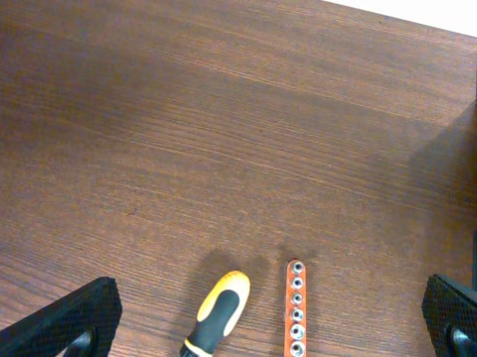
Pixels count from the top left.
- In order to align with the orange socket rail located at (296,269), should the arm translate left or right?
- Right
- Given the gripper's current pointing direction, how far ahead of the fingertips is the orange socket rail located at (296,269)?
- 14.0 centimetres
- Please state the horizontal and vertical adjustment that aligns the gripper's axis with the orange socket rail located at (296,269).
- 1.9 centimetres right and 11.6 centimetres down
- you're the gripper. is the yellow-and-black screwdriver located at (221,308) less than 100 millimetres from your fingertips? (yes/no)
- No
